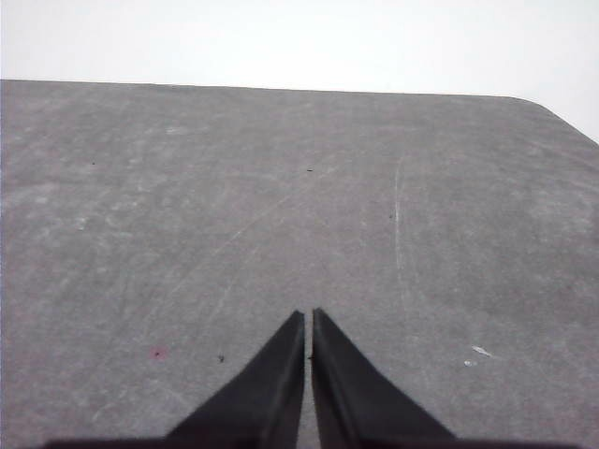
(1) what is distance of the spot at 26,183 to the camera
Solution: Roughly 0.402 meters
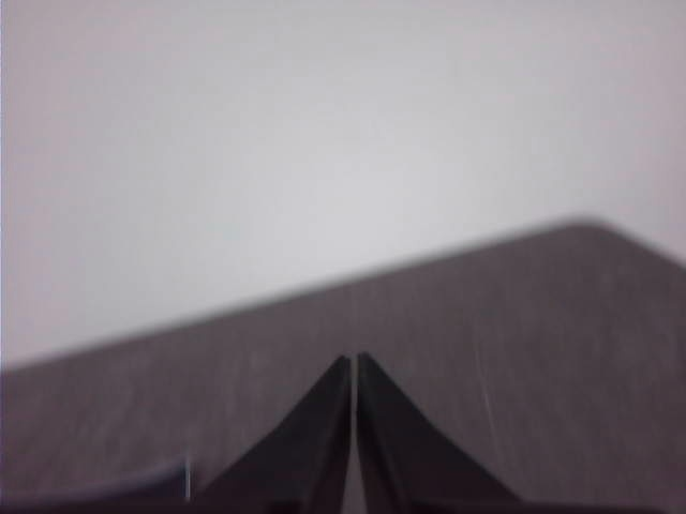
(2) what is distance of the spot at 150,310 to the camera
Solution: Roughly 0.798 meters
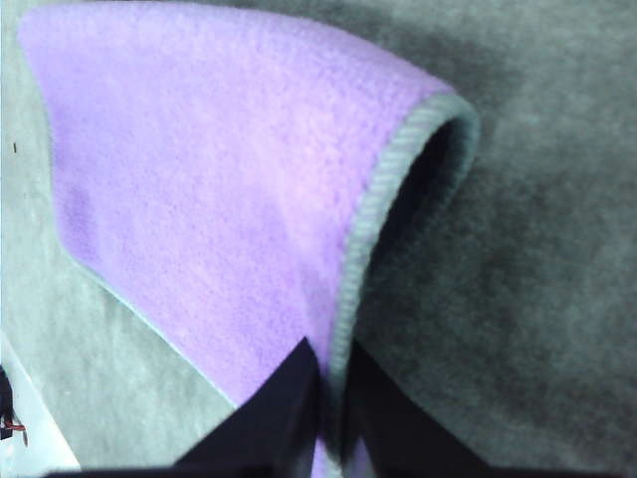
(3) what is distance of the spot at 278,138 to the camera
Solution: Roughly 0.106 meters
